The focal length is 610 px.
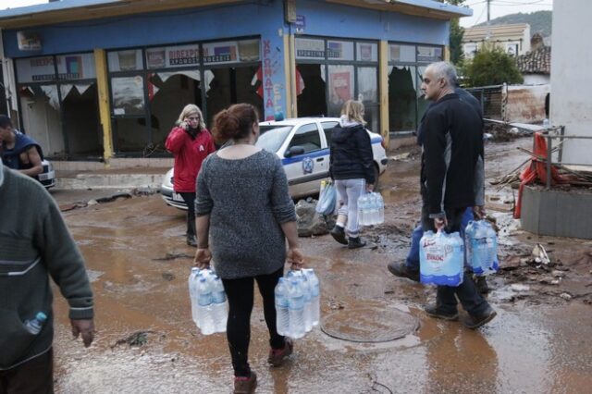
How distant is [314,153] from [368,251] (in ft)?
10.3

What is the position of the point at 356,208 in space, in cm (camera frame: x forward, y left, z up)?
(725, -72, -14)

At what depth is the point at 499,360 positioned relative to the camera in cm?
418

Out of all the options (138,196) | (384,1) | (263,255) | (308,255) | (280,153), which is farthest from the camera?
(384,1)

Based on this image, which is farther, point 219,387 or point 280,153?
point 280,153

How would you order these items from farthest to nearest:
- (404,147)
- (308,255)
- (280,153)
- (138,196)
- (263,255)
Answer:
(404,147) → (138,196) → (280,153) → (308,255) → (263,255)

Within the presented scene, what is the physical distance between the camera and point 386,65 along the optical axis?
17.7 m

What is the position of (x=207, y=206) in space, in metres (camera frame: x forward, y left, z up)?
(3.75, 0.55, -0.06)

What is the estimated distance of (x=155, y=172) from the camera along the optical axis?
49.2ft

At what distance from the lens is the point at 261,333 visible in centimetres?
484

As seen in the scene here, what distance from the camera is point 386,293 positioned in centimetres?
570

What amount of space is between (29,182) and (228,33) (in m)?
12.5

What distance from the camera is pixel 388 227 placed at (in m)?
8.40

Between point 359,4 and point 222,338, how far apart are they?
1299cm

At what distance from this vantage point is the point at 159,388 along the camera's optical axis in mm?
4000

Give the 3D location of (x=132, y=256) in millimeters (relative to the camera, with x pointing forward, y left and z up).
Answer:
(7590, 2046, -748)

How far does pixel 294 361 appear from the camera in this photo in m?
4.31

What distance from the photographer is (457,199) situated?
14.9ft

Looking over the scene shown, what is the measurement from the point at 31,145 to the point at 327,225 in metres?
4.03

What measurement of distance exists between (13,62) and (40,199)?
17.3 m

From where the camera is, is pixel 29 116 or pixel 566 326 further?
pixel 29 116

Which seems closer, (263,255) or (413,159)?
(263,255)

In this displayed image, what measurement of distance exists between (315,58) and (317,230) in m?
7.91
